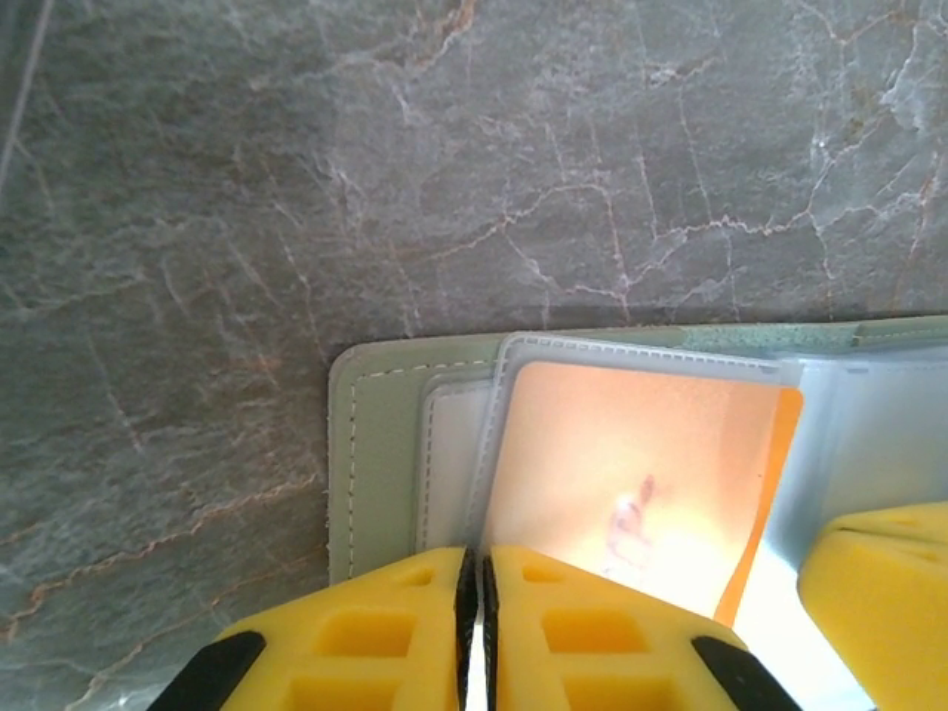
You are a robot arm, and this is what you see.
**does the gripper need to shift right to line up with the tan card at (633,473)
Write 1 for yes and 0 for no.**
1

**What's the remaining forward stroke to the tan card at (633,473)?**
Roughly 11 mm

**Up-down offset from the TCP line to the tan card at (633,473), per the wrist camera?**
Up by 12 mm

